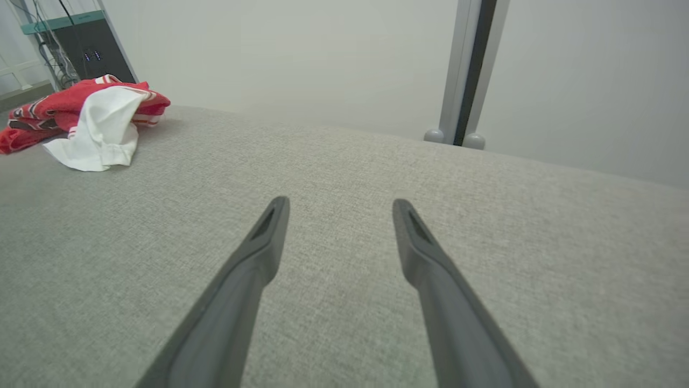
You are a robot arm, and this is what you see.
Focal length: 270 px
Input: Who's closer to the camera, the grey upright post located at 465,70 or the garment located at 91,115?
Output: garment
Input: camera to the spot at 575,357 distance pls
Give it in inches. Roughly is fine.
Output: 4
Input: distance from camera to the spot at 255,54, in inches? Roughly is fine.
Output: 25
Input: What is the depth value of the spot at 499,46, in inches? Roughly is fine.
Output: 17
Input: Let me know the depth of the spot at 274,121. Give it in inches. Roughly is fine.
Output: 13
Input: Estimate depth: the spot at 251,92. Give it in inches. Roughly is fine.
Output: 28
Input: Estimate how far from the lens the spot at 467,122 is. Give it in inches. Roughly is fine.
Output: 20
Input: What's the range from the camera to the spot at 561,85, in inches? Roughly is fine.
Output: 16
